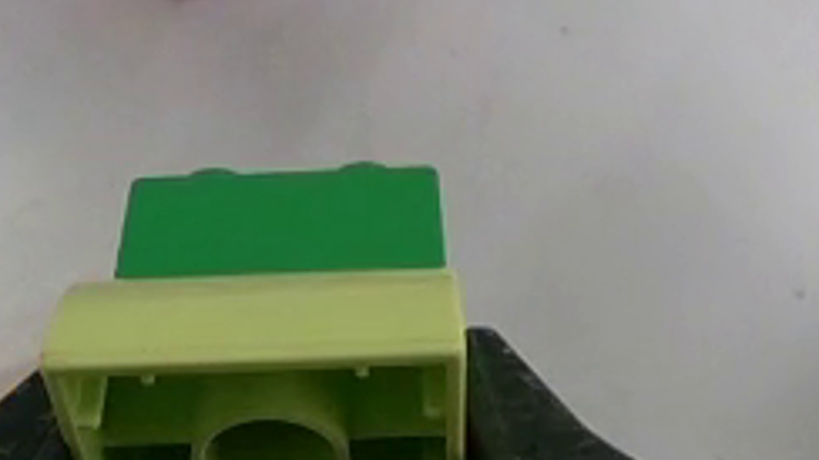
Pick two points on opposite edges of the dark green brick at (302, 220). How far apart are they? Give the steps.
Physical size ≈ 3.1 cm
Edge pixels: (127, 227), (442, 215)
Apparent size = sqrt((442 - 127)^2 + (227 - 215)^2) = 315 px
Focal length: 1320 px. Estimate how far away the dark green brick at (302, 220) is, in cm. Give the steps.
Depth = focal length * physical size / apparent size = 1320 * 3.1 / 315 = 13.0 cm
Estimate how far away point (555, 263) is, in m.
0.469
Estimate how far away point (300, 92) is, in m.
0.430
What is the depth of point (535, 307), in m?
0.459
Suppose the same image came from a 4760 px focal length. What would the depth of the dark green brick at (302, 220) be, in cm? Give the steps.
Depth = focal length * physical size / apparent size = 4760 * 3.1 / 315 = 46.8 cm
